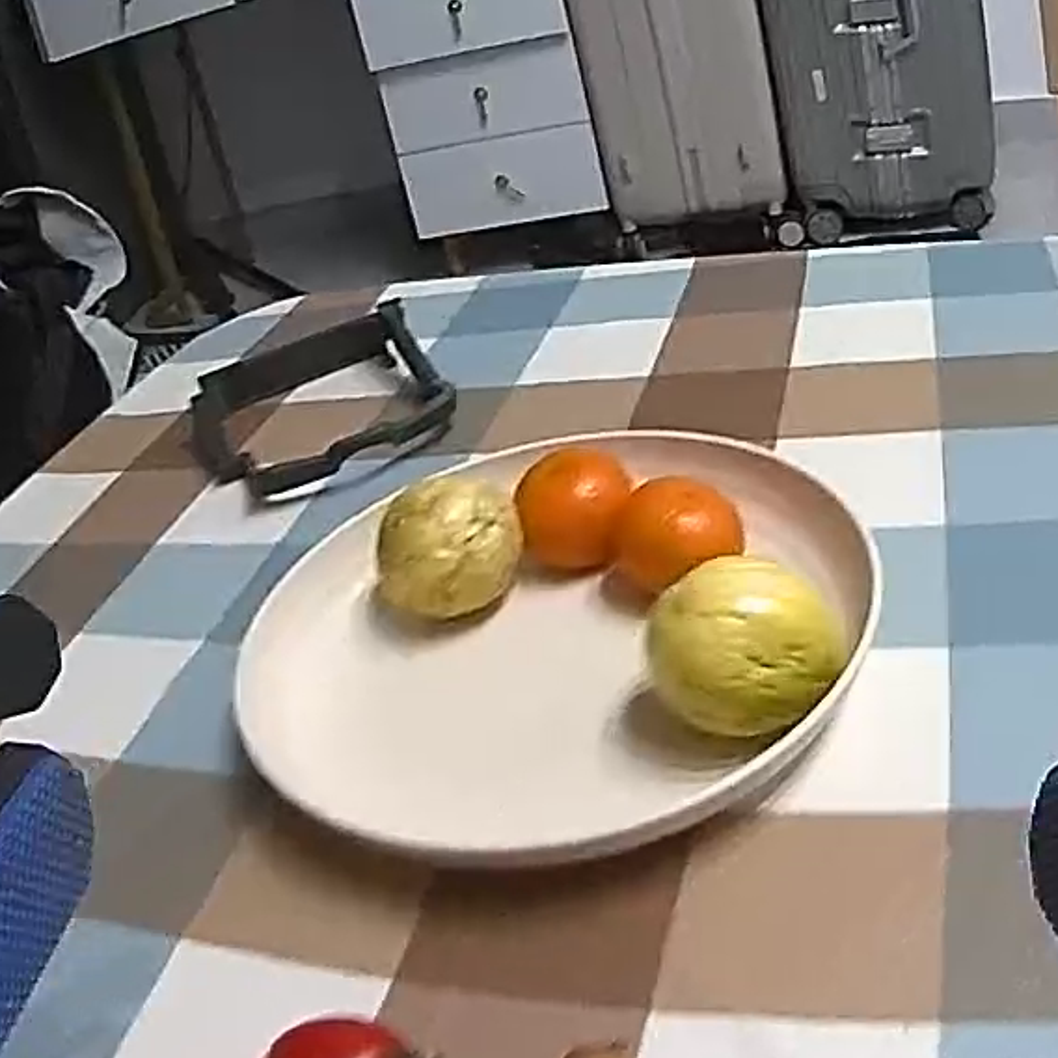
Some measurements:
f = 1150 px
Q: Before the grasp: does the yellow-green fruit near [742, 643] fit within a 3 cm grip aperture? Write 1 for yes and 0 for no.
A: 0
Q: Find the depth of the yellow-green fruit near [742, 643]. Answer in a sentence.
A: The estimated depth of the yellow-green fruit near [742, 643] from the camera is 30.4 cm.
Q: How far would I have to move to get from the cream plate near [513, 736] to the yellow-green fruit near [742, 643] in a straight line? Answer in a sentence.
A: distance from the cream plate near [513, 736] to the yellow-green fruit near [742, 643] is roughly 8.7 cm
